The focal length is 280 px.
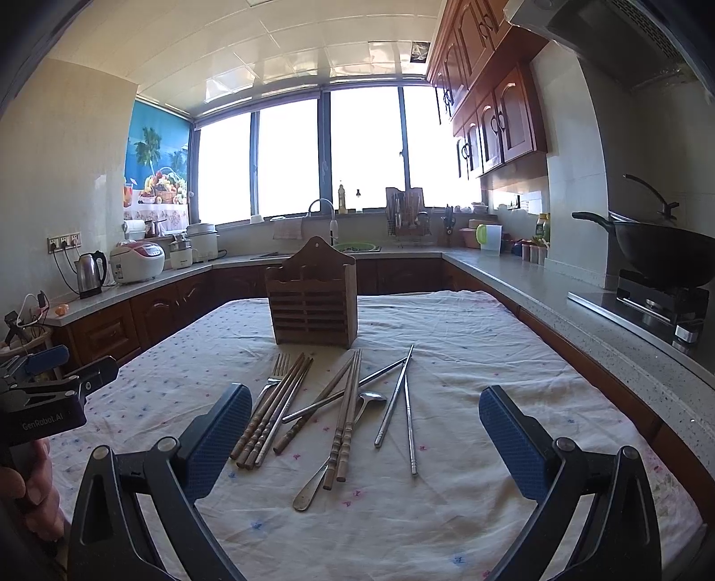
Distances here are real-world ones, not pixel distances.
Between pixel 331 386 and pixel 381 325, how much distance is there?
234mm

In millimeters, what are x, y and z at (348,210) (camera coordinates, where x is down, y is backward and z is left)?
(-745, -2036, 114)

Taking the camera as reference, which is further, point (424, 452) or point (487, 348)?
point (487, 348)

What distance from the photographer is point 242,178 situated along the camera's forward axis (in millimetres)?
2139

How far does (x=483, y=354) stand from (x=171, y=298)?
4.819ft

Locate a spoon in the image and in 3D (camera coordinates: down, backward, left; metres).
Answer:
(307, 496), at (0.151, -0.179, 0.045)

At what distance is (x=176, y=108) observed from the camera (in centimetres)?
159.6

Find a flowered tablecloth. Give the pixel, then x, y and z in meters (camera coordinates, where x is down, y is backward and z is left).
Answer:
[469, 358], at (0.079, -0.397, -0.164)

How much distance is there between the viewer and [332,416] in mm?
286

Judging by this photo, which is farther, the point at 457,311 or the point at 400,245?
the point at 400,245

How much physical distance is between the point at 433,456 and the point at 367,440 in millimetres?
67

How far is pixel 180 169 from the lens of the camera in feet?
6.278

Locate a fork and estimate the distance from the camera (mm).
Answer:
(273, 380), 357 mm

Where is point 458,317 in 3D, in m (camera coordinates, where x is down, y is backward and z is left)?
(0.024, -0.576, -0.207)

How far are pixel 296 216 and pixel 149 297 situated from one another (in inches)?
56.66

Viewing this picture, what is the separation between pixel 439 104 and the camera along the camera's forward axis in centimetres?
163.6

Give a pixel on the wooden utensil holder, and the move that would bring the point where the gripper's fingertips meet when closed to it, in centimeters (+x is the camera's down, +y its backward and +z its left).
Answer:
(313, 304), offset (-4.0, -32.5, 8.4)

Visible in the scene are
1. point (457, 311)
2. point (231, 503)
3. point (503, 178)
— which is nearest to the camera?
point (231, 503)

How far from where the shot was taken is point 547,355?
1.219ft

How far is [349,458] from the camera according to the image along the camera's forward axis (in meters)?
0.222

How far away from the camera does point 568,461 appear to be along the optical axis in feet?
0.168
